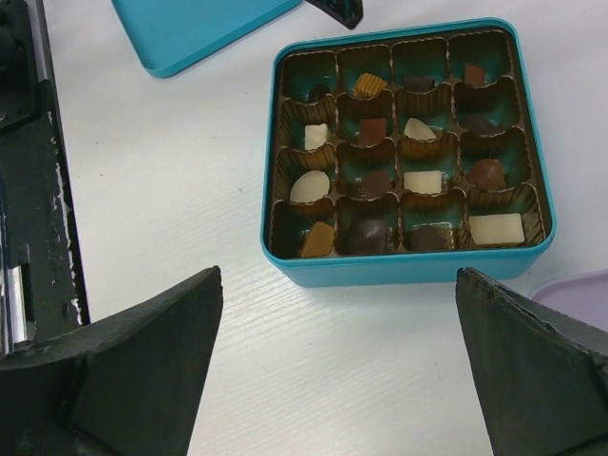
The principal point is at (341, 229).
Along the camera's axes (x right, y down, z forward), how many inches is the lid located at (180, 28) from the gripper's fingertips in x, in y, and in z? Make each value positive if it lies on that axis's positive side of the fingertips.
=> (-6.7, -9.0, 11.1)
